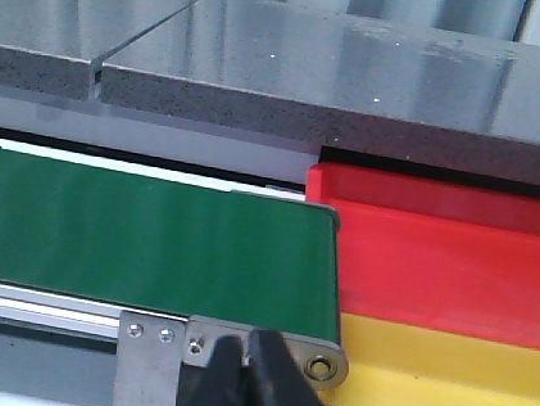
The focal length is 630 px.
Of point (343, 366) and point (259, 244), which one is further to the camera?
point (259, 244)

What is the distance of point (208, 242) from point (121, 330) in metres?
0.085

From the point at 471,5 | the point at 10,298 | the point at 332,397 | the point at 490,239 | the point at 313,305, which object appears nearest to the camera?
the point at 10,298

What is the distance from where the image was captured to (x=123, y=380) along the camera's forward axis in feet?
1.064

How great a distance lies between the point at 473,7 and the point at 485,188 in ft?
2.411

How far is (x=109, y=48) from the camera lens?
2.104 feet

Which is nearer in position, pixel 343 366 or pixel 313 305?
pixel 343 366

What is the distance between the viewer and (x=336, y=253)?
39.7 centimetres

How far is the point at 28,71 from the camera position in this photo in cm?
59.0

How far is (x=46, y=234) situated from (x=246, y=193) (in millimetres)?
146

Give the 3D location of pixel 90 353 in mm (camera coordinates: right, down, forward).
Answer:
(-107, 90, 374)

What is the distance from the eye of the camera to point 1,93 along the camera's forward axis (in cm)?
61.0

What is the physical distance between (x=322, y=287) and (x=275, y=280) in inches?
1.06

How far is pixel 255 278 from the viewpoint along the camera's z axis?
351 millimetres

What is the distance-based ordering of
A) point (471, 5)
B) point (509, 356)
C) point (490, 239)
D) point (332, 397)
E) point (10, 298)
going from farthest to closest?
point (471, 5) > point (490, 239) > point (509, 356) > point (332, 397) > point (10, 298)

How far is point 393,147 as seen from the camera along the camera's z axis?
590 mm

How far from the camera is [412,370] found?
1.321 feet

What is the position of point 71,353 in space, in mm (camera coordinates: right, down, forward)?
(-118, 90, 372)

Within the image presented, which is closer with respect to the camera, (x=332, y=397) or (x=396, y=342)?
(x=332, y=397)

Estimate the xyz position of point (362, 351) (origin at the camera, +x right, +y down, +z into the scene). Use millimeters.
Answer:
(59, 94, 404)

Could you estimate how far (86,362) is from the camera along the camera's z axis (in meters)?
0.367

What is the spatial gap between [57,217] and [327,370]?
0.598ft

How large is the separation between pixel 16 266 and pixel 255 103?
1.034 feet
